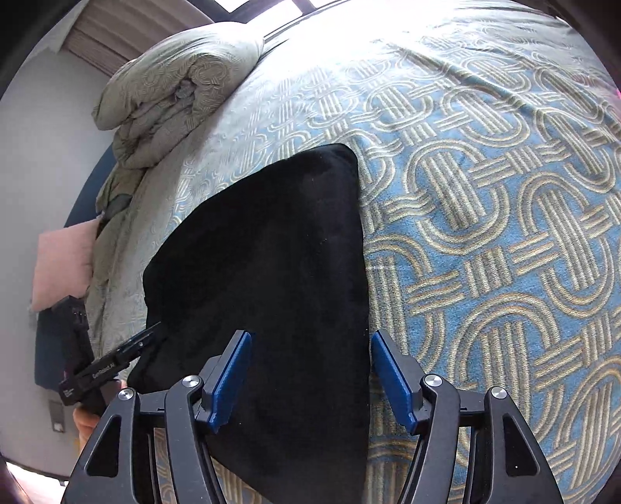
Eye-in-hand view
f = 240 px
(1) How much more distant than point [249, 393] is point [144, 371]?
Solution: The range offset of point [144, 371] beyond point [249, 393] is 61 millimeters.
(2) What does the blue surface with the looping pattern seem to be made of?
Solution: Soft woven fabric
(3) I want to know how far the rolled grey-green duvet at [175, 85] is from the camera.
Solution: The camera is separated from the rolled grey-green duvet at [175, 85] by 446 millimeters.
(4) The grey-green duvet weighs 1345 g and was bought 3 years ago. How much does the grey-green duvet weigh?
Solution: 1345 g
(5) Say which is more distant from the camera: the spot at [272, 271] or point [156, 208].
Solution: Between the spot at [272, 271] and point [156, 208], the greater distance from the camera belongs to point [156, 208].
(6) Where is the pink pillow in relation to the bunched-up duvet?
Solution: The pink pillow is next to the duvet, on its left side.
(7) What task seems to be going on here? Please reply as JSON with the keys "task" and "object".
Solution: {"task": "folding or arranging", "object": "black cloth item"}
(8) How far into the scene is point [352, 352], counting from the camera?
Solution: Measured from the camera, point [352, 352] is 127 millimeters away.
